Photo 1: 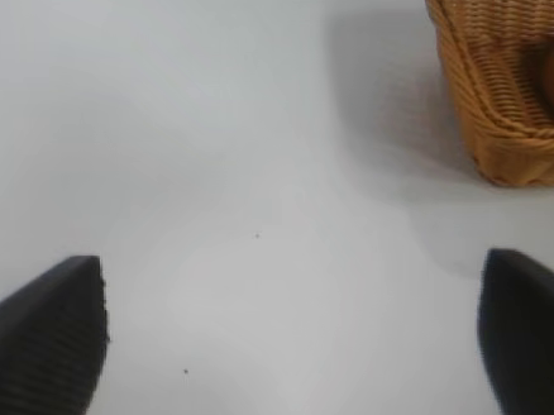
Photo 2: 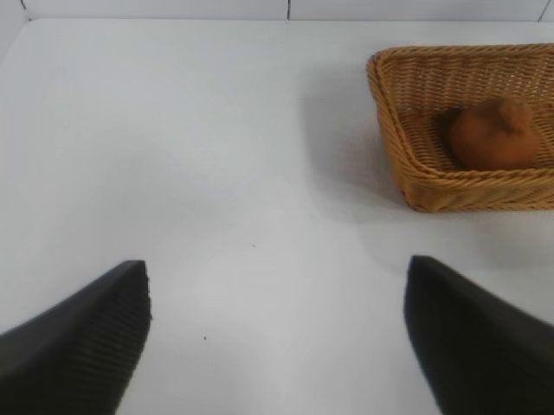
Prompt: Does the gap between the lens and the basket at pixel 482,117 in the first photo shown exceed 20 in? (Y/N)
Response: N

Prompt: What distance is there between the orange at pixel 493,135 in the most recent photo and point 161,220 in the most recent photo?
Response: Estimated: 13.4 in.

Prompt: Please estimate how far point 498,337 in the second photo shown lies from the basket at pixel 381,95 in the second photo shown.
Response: Approximately 15.4 in.

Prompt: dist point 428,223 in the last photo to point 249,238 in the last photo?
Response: It's about 7.0 in.

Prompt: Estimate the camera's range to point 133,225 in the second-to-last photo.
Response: 16.8 in.

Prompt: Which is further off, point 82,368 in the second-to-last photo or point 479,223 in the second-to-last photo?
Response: My answer is point 479,223 in the second-to-last photo.

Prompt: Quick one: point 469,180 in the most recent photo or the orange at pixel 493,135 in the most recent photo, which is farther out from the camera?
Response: I'd go with the orange at pixel 493,135 in the most recent photo.

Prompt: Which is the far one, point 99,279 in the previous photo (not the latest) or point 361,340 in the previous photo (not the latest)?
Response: Point 361,340 in the previous photo (not the latest), it's more distant.

